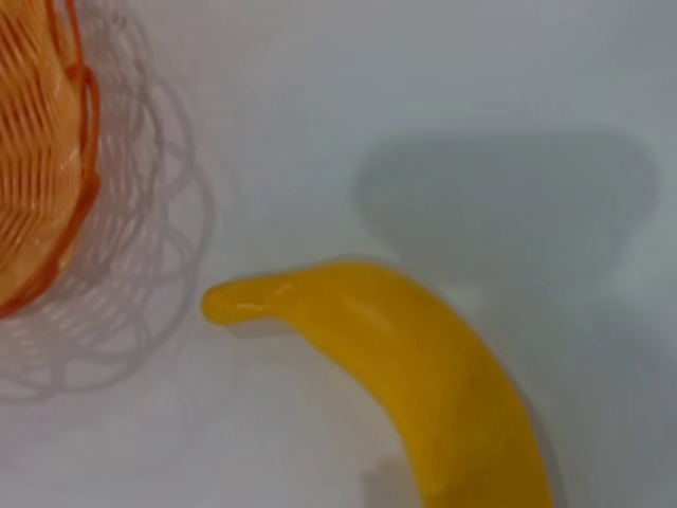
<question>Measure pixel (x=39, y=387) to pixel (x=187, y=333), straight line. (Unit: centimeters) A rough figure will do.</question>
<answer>Approximately 5 centimeters</answer>
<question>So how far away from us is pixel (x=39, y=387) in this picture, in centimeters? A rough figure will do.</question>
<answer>Approximately 20 centimeters</answer>
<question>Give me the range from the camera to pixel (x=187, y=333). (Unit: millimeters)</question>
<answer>Approximately 210 millimeters</answer>
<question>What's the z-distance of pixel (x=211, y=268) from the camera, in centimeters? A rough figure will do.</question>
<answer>Approximately 22 centimeters</answer>
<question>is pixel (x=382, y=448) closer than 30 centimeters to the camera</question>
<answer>Yes</answer>
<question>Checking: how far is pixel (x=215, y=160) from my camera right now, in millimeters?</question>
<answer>Approximately 225 millimeters</answer>
